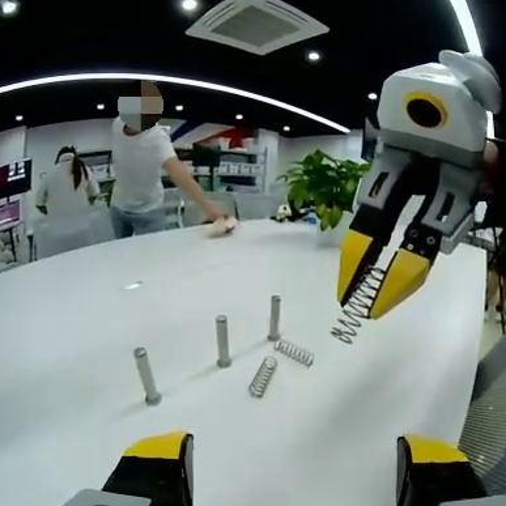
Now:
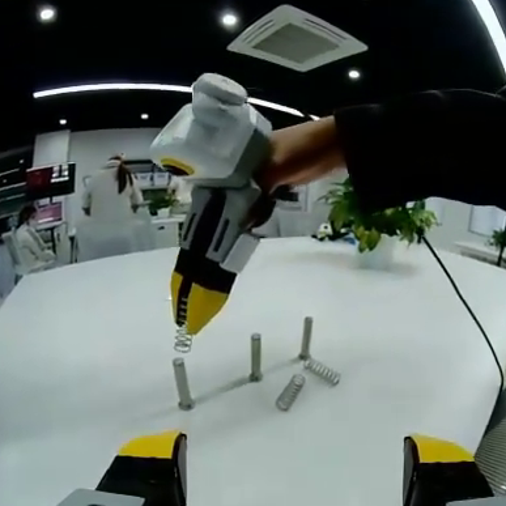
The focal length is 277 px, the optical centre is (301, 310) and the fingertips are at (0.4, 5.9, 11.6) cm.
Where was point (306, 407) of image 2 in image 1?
[280, 391]
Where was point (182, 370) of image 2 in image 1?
[145, 361]
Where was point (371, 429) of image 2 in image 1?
[352, 411]
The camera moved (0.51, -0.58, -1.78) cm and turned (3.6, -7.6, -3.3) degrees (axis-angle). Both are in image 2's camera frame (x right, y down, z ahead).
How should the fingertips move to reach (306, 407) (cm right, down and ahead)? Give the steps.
In image 1: (280, 391)
Lens distortion: small
Corrected for the turn = (280, 391) rotated by (-3.6, 7.6, 3.3) degrees = (312, 410)
Shift in x = 312 − 306 = 6 px, too small to triangulate
Depth by eye ≈ 28.3 cm
Right of the camera ≈ 0.5 cm
Down from the camera ≈ 10.3 cm
From the fingertips = (right, down, depth) − fingertips = (0.5, 10.3, 28.3) − (0.4, 5.9, 11.6) = (0.1, 4.4, 16.7) cm
Between the fingers? no
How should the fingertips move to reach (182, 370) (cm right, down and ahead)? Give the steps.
In image 1: (145, 361)
Lens distortion: too large to triangulate
Depth by eye ≈ 24.1 cm
Right of the camera ≈ -11.2 cm
Down from the camera ≈ 5.6 cm
From the fingertips = (right, down, depth) − fingertips = (-11.2, 5.6, 24.1) − (0.4, 5.9, 11.6) = (-11.6, -0.3, 12.5) cm
Between the fingers? no
